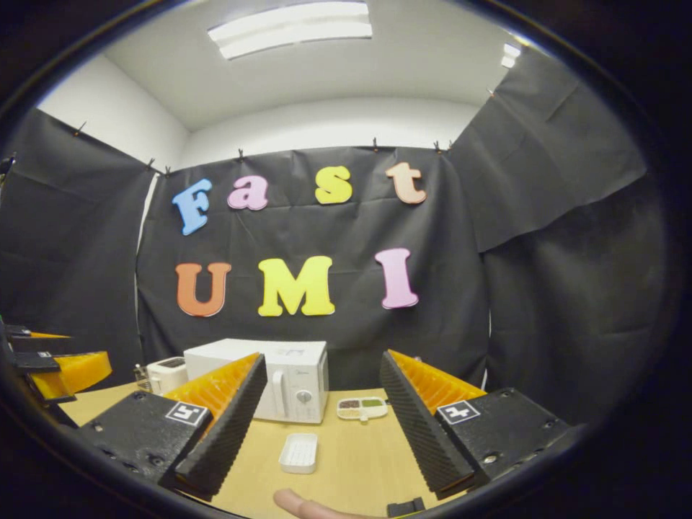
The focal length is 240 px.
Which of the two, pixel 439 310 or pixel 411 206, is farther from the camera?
pixel 411 206

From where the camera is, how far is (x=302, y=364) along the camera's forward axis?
0.547 metres

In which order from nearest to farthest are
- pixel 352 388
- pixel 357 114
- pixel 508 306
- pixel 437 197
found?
1. pixel 508 306
2. pixel 352 388
3. pixel 437 197
4. pixel 357 114

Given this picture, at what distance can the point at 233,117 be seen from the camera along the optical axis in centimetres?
185.3

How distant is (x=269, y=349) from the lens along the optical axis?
0.700 meters

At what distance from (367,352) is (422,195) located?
92.7cm

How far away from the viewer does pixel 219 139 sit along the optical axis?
1691 millimetres

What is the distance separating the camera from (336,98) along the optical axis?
1.866 m

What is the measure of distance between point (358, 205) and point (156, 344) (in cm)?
144.3

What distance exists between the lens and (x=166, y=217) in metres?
1.086

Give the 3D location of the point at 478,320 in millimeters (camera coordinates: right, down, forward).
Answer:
(645, 320, 939)

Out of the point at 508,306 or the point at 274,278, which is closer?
the point at 508,306

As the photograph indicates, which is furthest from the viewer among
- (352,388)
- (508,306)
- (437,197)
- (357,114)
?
(357,114)

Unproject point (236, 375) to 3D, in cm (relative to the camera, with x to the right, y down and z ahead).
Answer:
(-6.2, 7.8, 10.7)

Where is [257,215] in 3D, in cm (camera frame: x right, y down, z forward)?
(-46.0, -26.5, 113.1)

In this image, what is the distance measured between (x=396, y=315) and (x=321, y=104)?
2.155 metres

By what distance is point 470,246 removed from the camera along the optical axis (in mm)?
1031

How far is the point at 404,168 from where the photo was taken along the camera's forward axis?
118.8cm

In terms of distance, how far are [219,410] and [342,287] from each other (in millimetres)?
982

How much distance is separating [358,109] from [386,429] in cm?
243.1

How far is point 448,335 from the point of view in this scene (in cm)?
94.7

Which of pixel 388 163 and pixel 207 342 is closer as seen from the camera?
pixel 207 342

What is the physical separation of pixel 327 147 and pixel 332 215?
531mm
